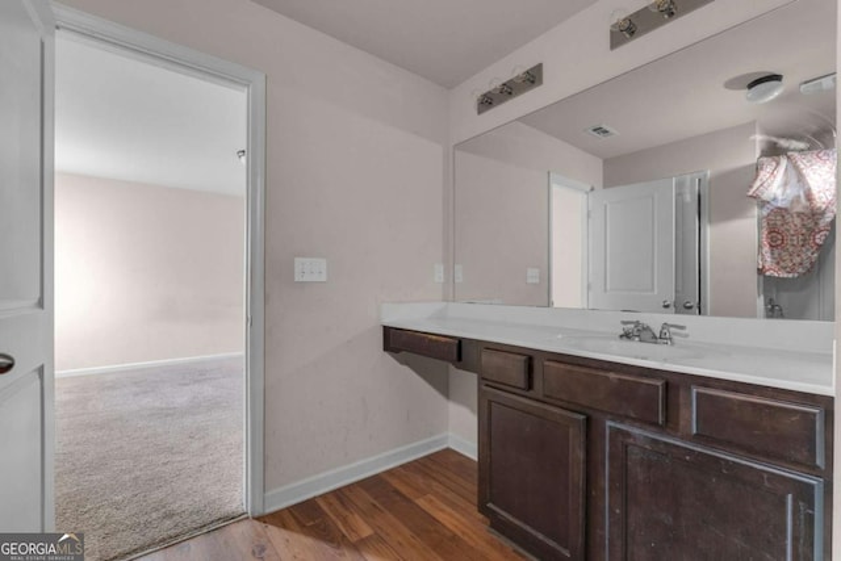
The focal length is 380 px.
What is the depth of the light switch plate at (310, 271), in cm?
189.9
